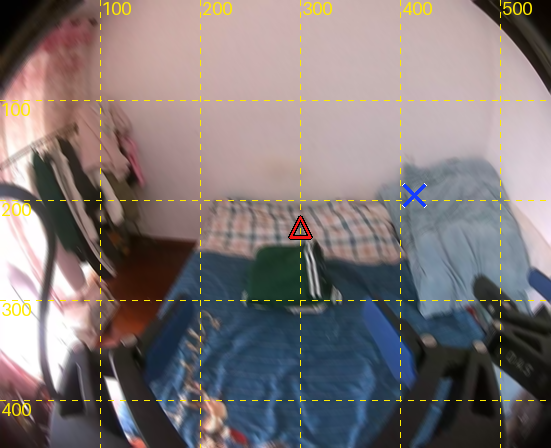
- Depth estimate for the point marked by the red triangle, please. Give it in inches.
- about 45.5 in
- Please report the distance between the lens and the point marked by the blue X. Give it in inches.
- about 39.8 in
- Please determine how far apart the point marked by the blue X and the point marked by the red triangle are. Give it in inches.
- about 27.1 in
